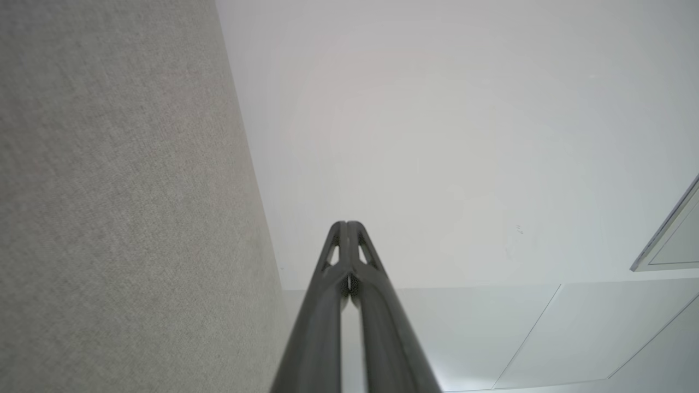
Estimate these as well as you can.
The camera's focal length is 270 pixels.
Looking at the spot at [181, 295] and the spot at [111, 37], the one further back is the spot at [181, 295].
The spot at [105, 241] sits sixteen centimetres from the camera.
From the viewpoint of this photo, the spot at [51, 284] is thirteen centimetres away.
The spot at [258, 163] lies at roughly sixty-four centimetres from the camera.
